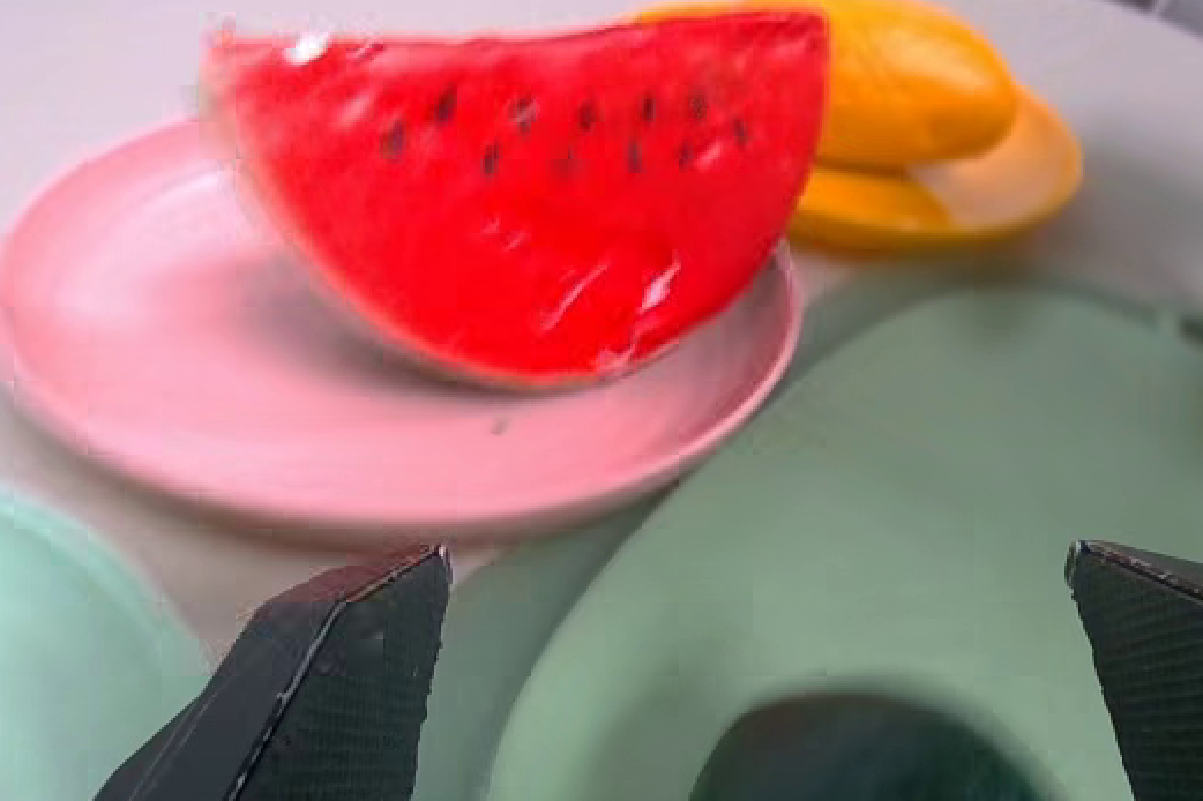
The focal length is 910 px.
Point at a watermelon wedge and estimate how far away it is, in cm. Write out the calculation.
Pixel: (532, 208)
Edges: (513, 40), (527, 386)
Apparent size = sqrt((527 - 513)^2 + (386 - 40)^2) = 346 px
Actual size ≈ 7.8 cm
Distance = focal length * actual size / apparent size = 910 * 7.8 / 346 = 20.5 cm
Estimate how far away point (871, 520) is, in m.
0.214
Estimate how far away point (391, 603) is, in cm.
8.6
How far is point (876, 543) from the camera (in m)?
0.210
